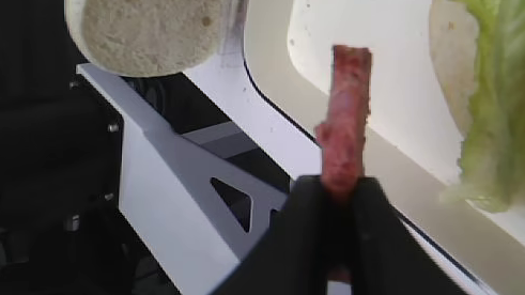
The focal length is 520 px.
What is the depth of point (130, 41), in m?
0.280
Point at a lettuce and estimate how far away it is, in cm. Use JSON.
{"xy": [512, 15], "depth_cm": 15.4}
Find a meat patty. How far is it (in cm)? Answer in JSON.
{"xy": [345, 112], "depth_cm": 11.8}
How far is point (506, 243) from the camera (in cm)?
21.3
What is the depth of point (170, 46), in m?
0.296
